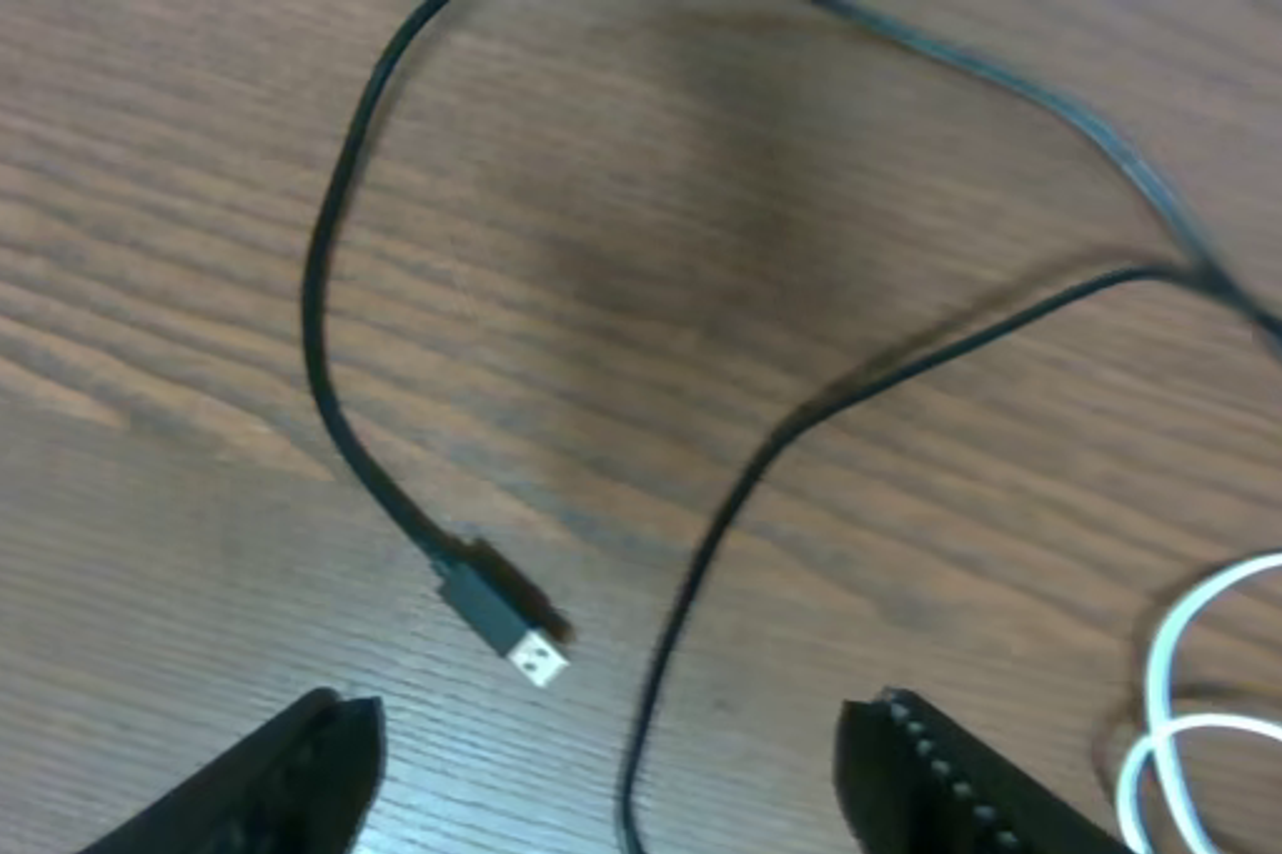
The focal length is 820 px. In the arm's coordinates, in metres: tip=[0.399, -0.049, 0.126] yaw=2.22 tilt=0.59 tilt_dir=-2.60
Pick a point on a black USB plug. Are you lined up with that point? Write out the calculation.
Black USB plug: at (502, 604)
Where the gripper would land: (578, 633)
Gap right in the picture ≈ -0.022 m
Gap up in the picture ≈ 0.008 m
Picture right, in the arm's axes = (cos(yaw), sin(yaw)) = (cos(2.22), sin(2.22)) = (-0.605, 0.797)
Picture up, in the arm's axes = (-sin(yaw), cos(yaw)) = (-0.797, -0.605)
Move = gap right * picture right + gap up * picture up = -0.022 * (-0.605, 0.797) + 0.008 * (-0.797, -0.605) = (0.007, -0.022) m
Target = tip + move = (0.399, -0.049) + (0.007, -0.022) = (0.406, -0.071) m
Length of the move = sqrt(0.007^2 + (-0.022)^2) = 0.023 m
Lined up (within 0.02 m)? 0.023 >= 0.02, so no
